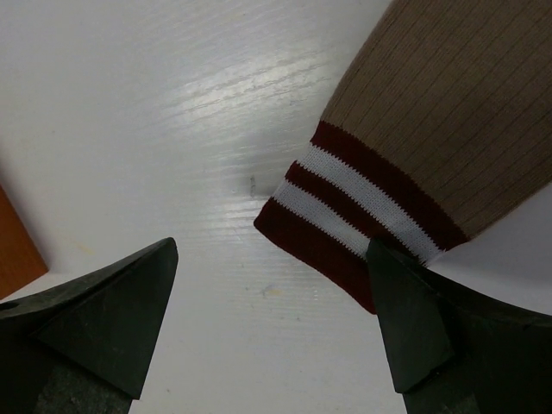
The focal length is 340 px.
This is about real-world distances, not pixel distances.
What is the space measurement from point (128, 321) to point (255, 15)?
0.12m

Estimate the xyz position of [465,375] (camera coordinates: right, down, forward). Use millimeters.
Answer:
(37, 35, 69)

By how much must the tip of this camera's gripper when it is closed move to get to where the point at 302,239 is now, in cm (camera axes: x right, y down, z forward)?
(1.4, -0.3, 0.6)

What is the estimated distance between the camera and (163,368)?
0.27m

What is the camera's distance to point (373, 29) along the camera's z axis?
0.12 metres

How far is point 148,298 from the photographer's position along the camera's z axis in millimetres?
117

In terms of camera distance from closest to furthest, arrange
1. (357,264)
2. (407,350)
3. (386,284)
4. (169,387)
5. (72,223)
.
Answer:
(407,350) → (386,284) → (357,264) → (72,223) → (169,387)

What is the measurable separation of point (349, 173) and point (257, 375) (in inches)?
6.31

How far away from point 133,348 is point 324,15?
13.0cm

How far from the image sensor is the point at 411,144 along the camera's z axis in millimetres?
124

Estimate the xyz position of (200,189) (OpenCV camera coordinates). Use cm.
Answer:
(-4.3, -0.8, 17.6)

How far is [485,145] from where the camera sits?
117 mm

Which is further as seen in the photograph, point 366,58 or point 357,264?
point 357,264

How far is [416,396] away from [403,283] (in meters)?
0.03

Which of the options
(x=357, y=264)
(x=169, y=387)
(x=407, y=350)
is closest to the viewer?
(x=407, y=350)

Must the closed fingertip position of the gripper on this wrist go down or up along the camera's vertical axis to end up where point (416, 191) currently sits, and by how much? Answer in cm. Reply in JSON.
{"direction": "up", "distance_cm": 2.4}

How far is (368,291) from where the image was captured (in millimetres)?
153

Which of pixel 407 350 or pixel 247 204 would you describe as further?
pixel 247 204

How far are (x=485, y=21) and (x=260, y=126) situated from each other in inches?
3.46

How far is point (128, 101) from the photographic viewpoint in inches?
6.72

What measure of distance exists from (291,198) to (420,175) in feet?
0.17

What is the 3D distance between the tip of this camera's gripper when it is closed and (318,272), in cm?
3.5

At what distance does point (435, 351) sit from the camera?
81 mm

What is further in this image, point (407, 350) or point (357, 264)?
point (357, 264)

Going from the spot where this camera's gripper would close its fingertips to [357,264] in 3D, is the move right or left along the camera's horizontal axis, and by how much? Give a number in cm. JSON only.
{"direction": "right", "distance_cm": 3.8}

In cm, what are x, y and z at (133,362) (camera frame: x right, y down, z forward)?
(-4.7, 5.0, 10.6)

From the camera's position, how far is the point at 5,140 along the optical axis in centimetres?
22.2
